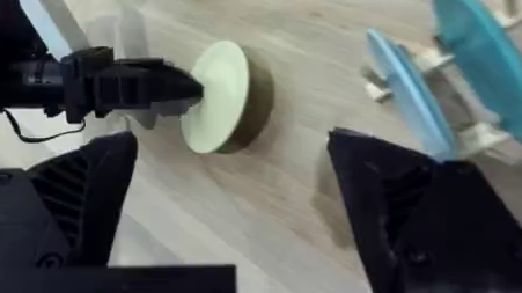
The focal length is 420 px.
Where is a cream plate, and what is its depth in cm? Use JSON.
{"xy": [210, 121], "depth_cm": 42.0}
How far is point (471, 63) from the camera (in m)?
0.286
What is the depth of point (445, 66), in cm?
33.1
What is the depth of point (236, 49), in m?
0.407
